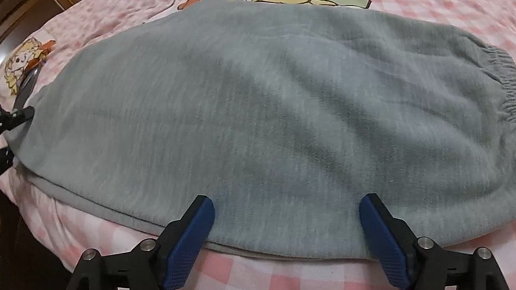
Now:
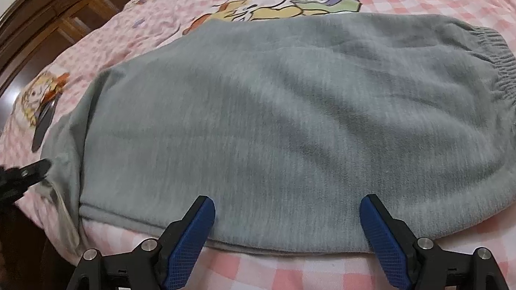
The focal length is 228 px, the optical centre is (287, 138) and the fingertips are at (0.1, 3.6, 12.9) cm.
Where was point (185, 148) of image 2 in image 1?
[175, 137]
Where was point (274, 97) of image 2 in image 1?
[280, 89]
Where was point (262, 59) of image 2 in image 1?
[267, 45]
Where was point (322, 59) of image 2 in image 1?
[332, 54]
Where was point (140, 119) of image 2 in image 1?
[124, 99]
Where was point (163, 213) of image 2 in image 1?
[149, 207]
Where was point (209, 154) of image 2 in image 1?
[202, 146]
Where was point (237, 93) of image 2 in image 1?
[238, 79]
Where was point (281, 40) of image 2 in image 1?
[288, 26]
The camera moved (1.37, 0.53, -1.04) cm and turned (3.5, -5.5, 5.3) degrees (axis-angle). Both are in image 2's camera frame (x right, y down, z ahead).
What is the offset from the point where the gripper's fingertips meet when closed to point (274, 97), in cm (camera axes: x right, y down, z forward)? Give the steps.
Same point in image 1: (280, 89)
Lens distortion: small
Corrected for the turn = (280, 89) rotated by (-3.5, 5.5, -5.3) degrees = (298, 103)
Disparity in x = 298 - 274 = 24 px
Pixels from centre = 298 - 287 = 11 px
Depth = (focal length * move right - pixels from centre * move ahead) / disparity = (228 * 1.37 - 11 * (-1.04)) / 24 = (312.36 - (-11.44)) / 24 = 323.8 / 24 = 13.5 cm
Right of the camera = (x - centre x) * depth / focal length = (274 - 287) * 13.5 / 228 = -0.8 cm
Down from the camera = (y - centre y) * depth / focal length = (97 - 138) * 13.5 / 228 = -2.4 cm
From the fingertips = (right, down, depth) - fingertips = (-0.8, -2.4, 13.5) - (0.1, 3.6, 12.9) = (-0.9, -6.0, 0.6) cm
Between the fingers? no
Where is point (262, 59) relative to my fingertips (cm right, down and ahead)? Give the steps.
Same point in image 1: (267, 45)
Lens distortion: small
Corrected for the turn = (267, 45) rotated by (-3.5, 5.5, -5.3) degrees = (281, 62)
Disparity in x = 281 - 262 = 19 px
Pixels from centre = 281 - 287 = -6 px
Depth = (focal length * move right - pixels from centre * move ahead) / disparity = (228 * 1.37 - (-6) * (-1.04)) / 19 = (312.36 - 6.24) / 19 = 306.12 / 19 = 16.1 cm
Right of the camera ~ -1.8 cm
Down from the camera ~ -5.8 cm
From the fingertips = (right, down, depth) - fingertips = (-1.8, -5.8, 16.1) - (0.1, 3.6, 12.9) = (-1.9, -9.4, 3.2) cm
Between the fingers? no
